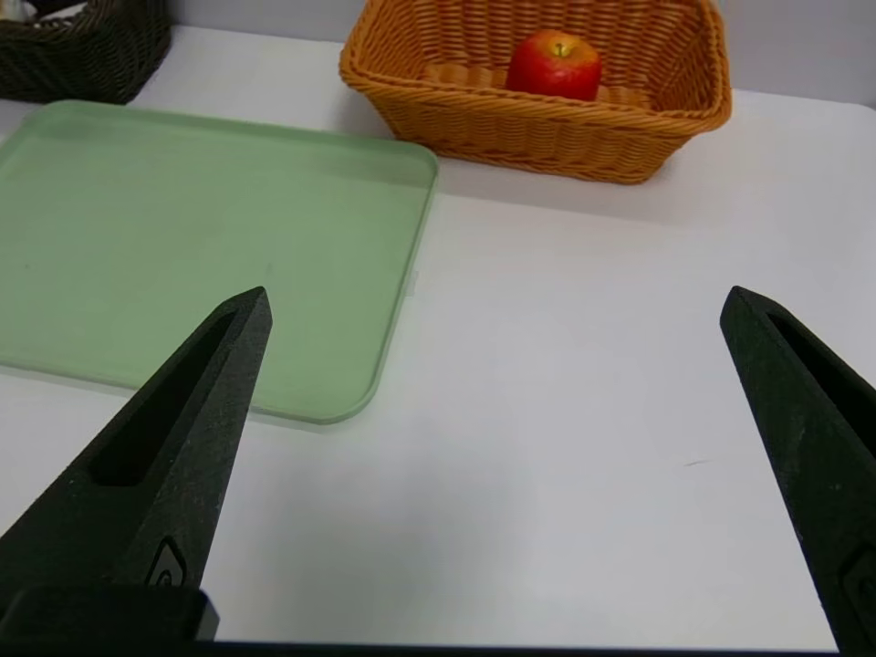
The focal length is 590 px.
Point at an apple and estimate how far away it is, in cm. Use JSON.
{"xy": [554, 63], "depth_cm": 45.8}
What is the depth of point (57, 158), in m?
0.506
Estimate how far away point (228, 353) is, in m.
0.096
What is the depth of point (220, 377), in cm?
9.2
